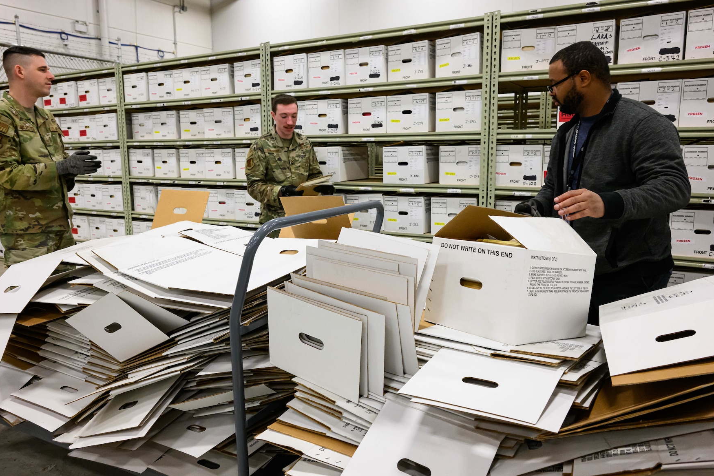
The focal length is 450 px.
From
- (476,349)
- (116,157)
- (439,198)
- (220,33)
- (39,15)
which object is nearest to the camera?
(476,349)

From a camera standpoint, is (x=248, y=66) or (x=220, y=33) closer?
(x=248, y=66)

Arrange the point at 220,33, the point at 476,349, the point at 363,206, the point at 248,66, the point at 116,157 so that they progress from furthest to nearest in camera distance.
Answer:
the point at 220,33 > the point at 116,157 > the point at 248,66 > the point at 363,206 > the point at 476,349

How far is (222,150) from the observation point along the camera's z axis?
13.4 feet

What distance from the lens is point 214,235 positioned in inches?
70.7

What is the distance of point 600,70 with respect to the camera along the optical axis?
1.66 metres

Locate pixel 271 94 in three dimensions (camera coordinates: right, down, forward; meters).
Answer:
(-0.72, -1.22, 3.75)

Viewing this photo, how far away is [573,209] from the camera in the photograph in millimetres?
1284

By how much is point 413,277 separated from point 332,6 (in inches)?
283

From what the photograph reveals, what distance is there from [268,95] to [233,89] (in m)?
0.46

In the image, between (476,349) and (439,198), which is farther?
(439,198)

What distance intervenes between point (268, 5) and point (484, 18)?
598cm

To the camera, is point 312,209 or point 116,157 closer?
point 312,209

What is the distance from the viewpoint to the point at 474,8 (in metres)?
5.99

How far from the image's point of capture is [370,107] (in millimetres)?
3357

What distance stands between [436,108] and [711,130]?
5.25 feet

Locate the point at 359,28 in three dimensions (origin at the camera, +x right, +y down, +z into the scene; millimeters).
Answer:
(49, -3281, 6914)

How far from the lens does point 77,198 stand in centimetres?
519

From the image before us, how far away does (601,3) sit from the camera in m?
2.55

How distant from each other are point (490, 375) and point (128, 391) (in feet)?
3.70

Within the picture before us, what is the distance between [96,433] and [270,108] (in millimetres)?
2971

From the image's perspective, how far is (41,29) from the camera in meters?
6.37

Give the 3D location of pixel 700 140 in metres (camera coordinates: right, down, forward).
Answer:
(2.25, -0.64, 2.87)
